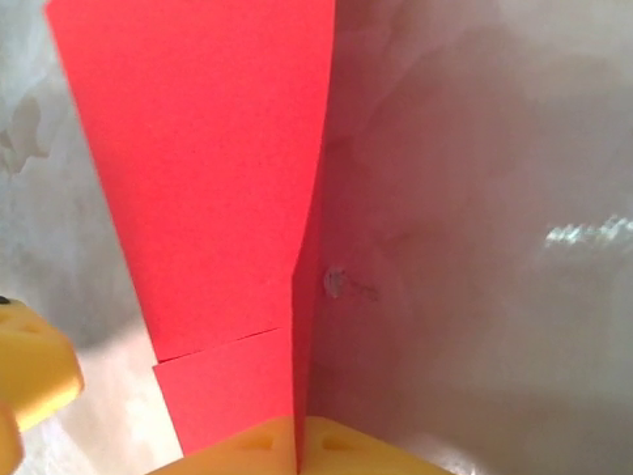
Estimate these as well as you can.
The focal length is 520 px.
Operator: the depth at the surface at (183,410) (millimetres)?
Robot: 143mm
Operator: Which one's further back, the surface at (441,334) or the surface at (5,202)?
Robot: The surface at (5,202)
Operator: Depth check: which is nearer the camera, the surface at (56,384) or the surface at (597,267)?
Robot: The surface at (597,267)
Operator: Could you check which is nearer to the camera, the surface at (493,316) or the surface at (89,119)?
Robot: The surface at (493,316)
